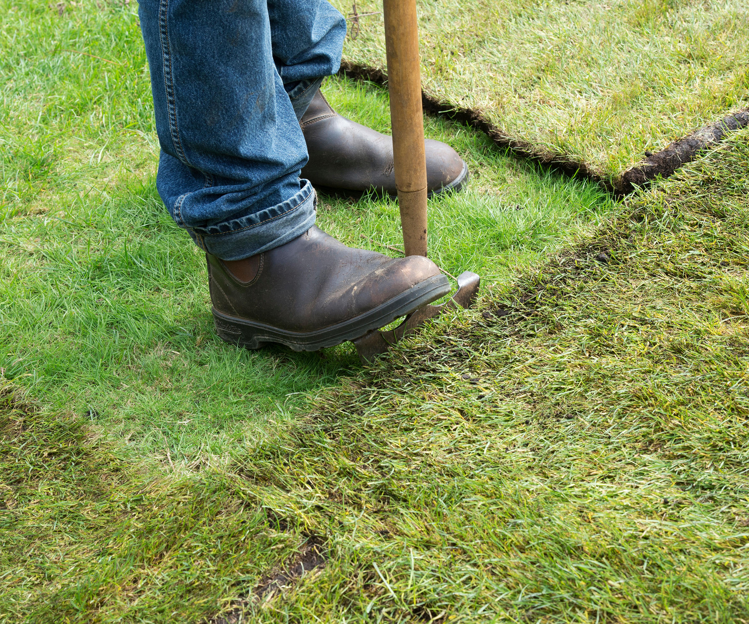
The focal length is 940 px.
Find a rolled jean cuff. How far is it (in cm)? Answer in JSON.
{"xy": [261, 228], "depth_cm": 109.1}
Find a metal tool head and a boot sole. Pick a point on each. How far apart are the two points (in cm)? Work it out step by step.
Metal tool head: pixel (417, 319), depth ~ 116.4 cm
Boot sole: pixel (336, 331), depth ~ 110.8 cm
Offset across the image ~ 9.9 cm
Depth offset = 116.4 - 110.8 = 5.6 cm
Straight-line distance = sqrt(offset across the image**2 + depth offset**2) = sqrt(9.9**2 + 5.6**2) = 11.4 cm
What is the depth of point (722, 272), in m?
1.157
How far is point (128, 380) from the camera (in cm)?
116.0
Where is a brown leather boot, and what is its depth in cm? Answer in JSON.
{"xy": [316, 294], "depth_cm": 111.7}
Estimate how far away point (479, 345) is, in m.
1.126
